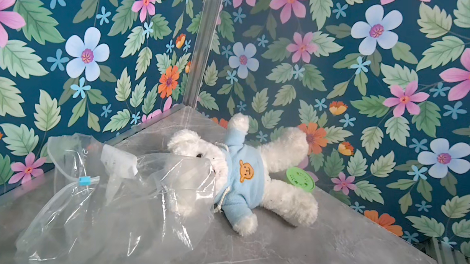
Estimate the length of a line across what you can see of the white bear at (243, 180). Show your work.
True size ≈ 21.3 cm
Endpoints: (233, 116), (252, 233)
Apparent size = √((252 - 233)² + (233 - 116)²) = 119 px
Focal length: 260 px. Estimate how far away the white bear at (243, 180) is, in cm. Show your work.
Distance from the camera = focal length · true size / apparent size = 260 · 21.3 / 119 = 46.5 cm
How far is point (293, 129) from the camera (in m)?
0.55
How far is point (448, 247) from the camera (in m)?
0.62
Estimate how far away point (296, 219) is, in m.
0.51
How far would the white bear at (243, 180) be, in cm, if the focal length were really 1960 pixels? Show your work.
Distance from the camera = focal length · true size / apparent size = 1960 · 21.3 / 119 = 350.8 cm
